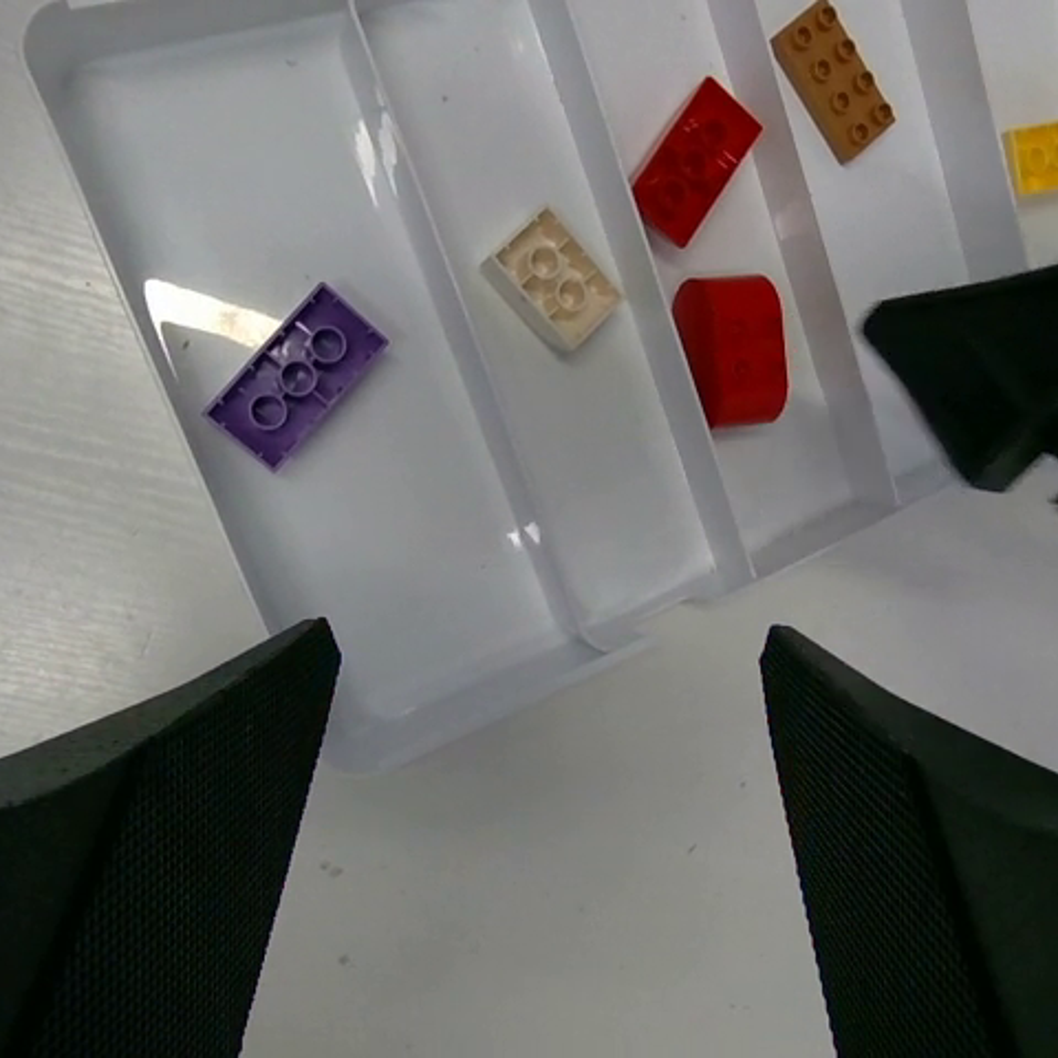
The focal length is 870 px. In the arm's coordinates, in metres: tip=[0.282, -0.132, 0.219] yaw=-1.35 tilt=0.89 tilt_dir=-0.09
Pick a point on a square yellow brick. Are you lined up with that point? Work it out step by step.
Square yellow brick: at (1054, 155)
Where the gripper would land if lowered straight down: (384, 555)
Error right in the image ≈ 0.318 m
Error up in the image ≈ 0.192 m
Image right, in the arm's axes = (cos(yaw), sin(yaw)) = (cos(-1.35), sin(-1.35)) = (0.219, -0.976)
Image up, in the arm's axes = (-sin(yaw), cos(yaw)) = (0.976, 0.219)
Move = error right × image right + error up × image up = 0.318 × (0.219, -0.976) + 0.192 × (0.976, 0.219) = (0.257, -0.268) m
Target = tip + move = (0.282, -0.132) + (0.257, -0.268) = (0.539, -0.400) m
Distance to move = √(0.257² + (-0.268)²) = 0.371 m
Lined up (within 0.02 m)? 0.371 ≥ 0.02, so no
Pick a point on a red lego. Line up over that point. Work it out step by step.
Red lego: at (686, 175)
Where the gripper would land if lowered straight down: (384, 555)
Error right in the image ≈ 0.116 m
Error up in the image ≈ 0.153 m
Image right, in the arm's axes = (cos(yaw), sin(yaw)) = (cos(-1.35), sin(-1.35)) = (0.219, -0.976)
Image up, in the arm's axes = (-sin(yaw), cos(yaw)) = (0.976, 0.219)
Move = error right × image right + error up × image up = 0.116 × (0.219, -0.976) + 0.153 × (0.976, 0.219) = (0.175, -0.080) m
Target = tip + move = (0.282, -0.132) + (0.175, -0.080) = (0.457, -0.212) m
Distance to move = √(0.175² + (-0.080)²) = 0.192 m
Lined up to begin with (within 0.02 m)? 0.192 ≥ 0.02, so no
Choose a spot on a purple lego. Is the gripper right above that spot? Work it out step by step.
Purple lego: at (325, 347)
Where the gripper would land if lowered straight down: (384, 555)
Error right in the image ≈ -0.024 m
Error up in the image ≈ 0.077 m
Image right, in the arm's axes = (cos(yaw), sin(yaw)) = (cos(-1.35), sin(-1.35)) = (0.219, -0.976)
Image up, in the arm's axes = (-sin(yaw), cos(yaw)) = (0.976, 0.219)
Move = error right × image right + error up × image up = -0.024 × (0.219, -0.976) + 0.077 × (0.976, 0.219) = (0.070, 0.040) m
Target = tip + move = (0.282, -0.132) + (0.070, 0.040) = (0.352, -0.092) m
Distance to move = √(0.070² + 0.040²) = 0.081 m
Lined up (within 0.02 m)? 0.081 ≥ 0.02, so no
